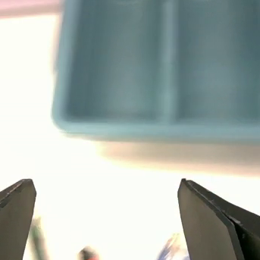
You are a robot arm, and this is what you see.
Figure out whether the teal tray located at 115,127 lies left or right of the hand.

right

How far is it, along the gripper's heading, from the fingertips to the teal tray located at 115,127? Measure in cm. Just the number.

13.8

